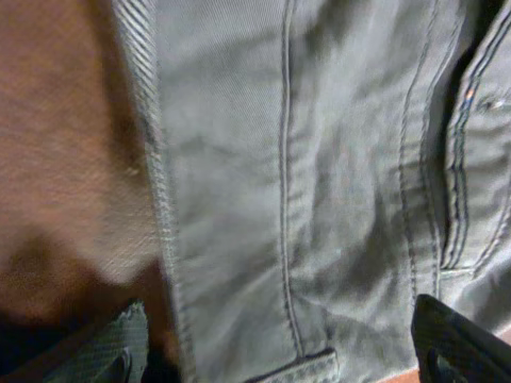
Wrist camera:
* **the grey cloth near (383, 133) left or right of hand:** Right.
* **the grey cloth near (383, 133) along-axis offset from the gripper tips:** 5.5 cm.
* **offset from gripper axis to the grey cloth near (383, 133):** Right: 3.9 cm, up: 3.5 cm.
